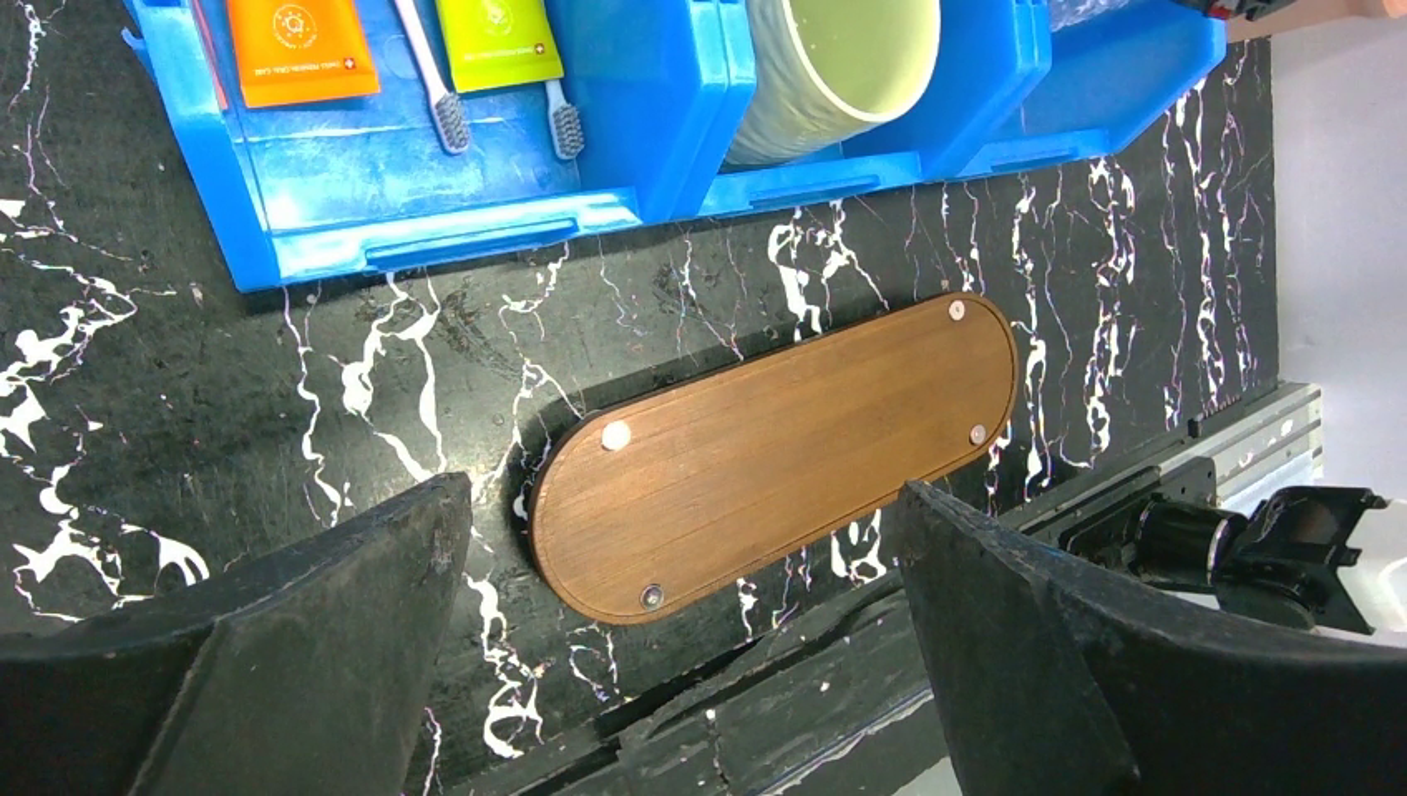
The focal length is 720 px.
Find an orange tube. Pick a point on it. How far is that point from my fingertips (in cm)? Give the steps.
Where the fingertips would meet: at (679, 490), depth ≈ 14.9 cm
Orange tube: at (301, 40), depth ≈ 25.0 cm
Ahead = object depth - fingertip depth = 25.0 - 14.9 = 10.1 cm
Right of the fingertips ≈ -13.5 cm
Down from the fingertips ≈ -14.6 cm
Total distance = √(ahead² + right² + down²) = √(10.1² + (-13.5)² + (-14.6)²) = 22.3 cm
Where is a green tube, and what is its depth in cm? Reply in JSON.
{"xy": [500, 45], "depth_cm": 28.4}
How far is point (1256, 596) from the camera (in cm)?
45.7
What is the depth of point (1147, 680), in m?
0.067
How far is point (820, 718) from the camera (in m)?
0.426
